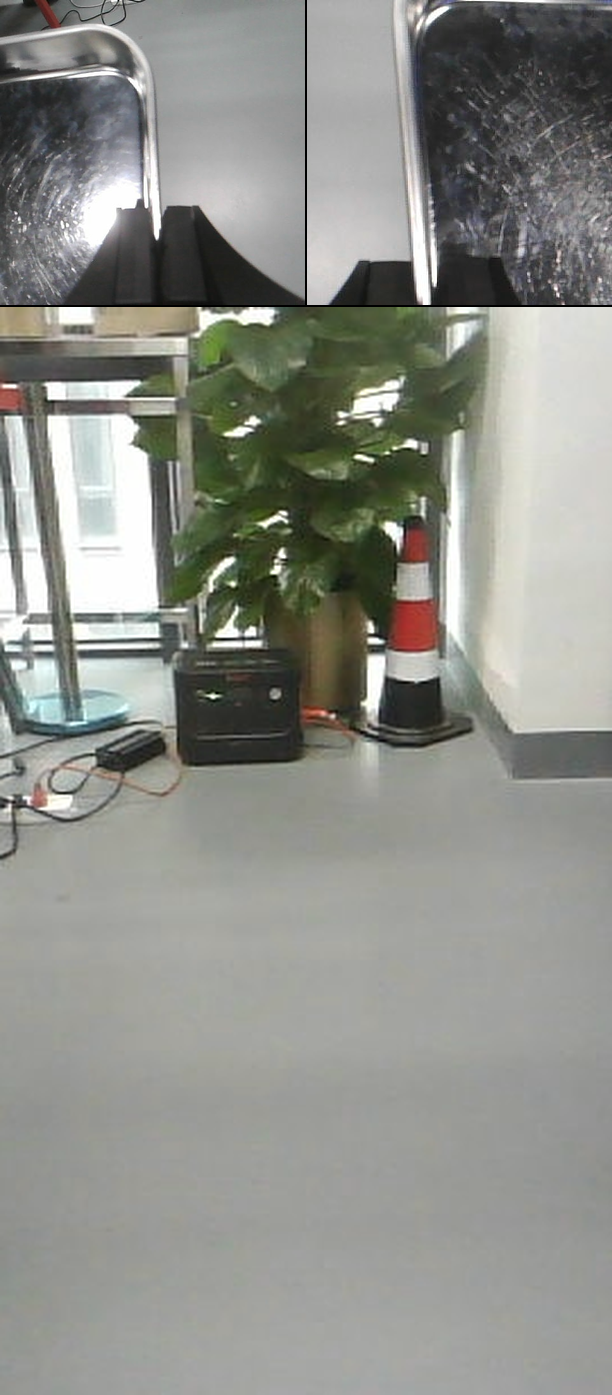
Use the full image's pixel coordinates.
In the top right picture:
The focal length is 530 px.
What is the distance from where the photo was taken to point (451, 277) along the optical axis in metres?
0.100

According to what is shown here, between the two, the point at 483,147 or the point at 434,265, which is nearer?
the point at 434,265

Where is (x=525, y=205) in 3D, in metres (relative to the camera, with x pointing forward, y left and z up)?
(0.155, -0.019, -0.015)

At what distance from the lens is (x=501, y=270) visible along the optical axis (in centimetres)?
10.6

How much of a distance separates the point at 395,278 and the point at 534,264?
62 millimetres

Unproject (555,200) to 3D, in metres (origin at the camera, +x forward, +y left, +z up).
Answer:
(0.158, -0.028, -0.014)

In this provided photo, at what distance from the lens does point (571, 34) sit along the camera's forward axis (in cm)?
17.0

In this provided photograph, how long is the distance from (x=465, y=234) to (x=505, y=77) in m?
0.049

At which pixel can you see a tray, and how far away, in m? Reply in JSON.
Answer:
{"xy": [571, 175], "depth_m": 0.162}

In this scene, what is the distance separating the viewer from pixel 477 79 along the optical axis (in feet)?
0.525

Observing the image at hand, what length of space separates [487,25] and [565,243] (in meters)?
0.069

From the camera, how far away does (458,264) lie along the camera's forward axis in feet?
0.343

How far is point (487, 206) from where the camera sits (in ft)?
0.502

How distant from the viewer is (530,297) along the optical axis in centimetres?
15.3

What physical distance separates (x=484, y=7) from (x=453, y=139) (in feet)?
0.139

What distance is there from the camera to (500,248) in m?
0.151
